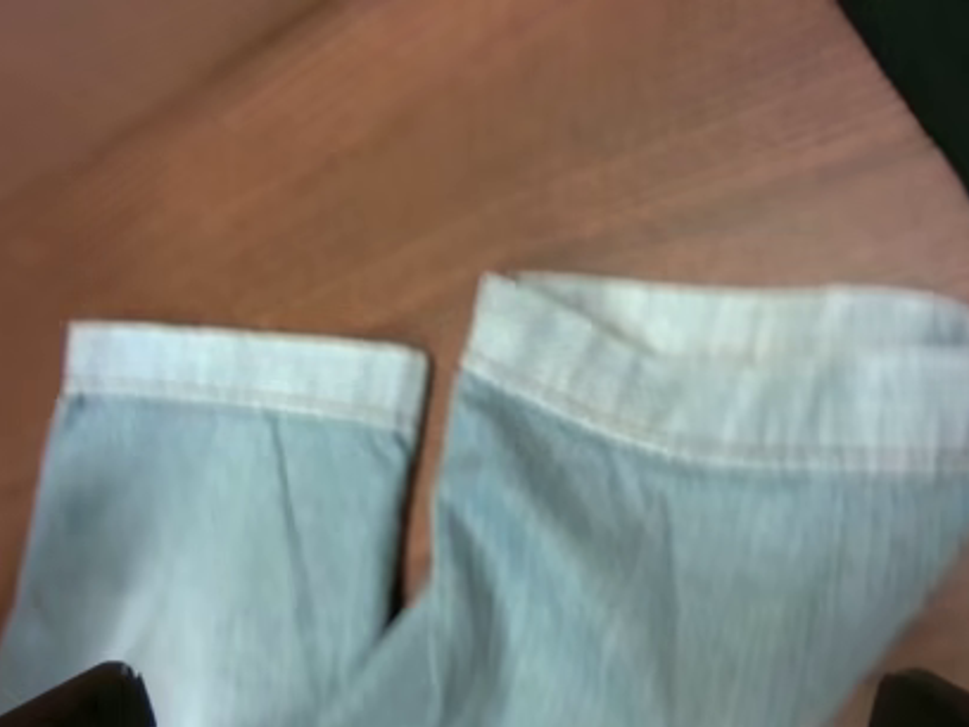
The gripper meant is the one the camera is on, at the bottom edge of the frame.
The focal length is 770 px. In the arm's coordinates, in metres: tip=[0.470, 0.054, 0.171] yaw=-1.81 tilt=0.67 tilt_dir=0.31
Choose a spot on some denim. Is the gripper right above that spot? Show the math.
Denim: at (730, 443)
Going straight down, the gripper lands at: (712, 594)
Error right in the picture ≈ 0.007 m
Error up in the picture ≈ 0.051 m
Picture right, in the arm's axes = (cos(yaw), sin(yaw)) = (cos(-1.81), sin(-1.81)) = (-0.237, -0.972)
Picture up, in the arm's axes = (-sin(yaw), cos(yaw)) = (0.972, -0.237)
Move = error right × picture right + error up × picture up = 0.007 × (-0.237, -0.972) + 0.051 × (0.972, -0.237) = (0.048, -0.019) m
New position = tip + move = (0.470, 0.054) + (0.048, -0.019) = (0.518, 0.035) m
Length of the move = √(0.048² + (-0.019)²) = 0.052 m
Lined up (within 0.02 m)? 0.052 ≥ 0.02, so no
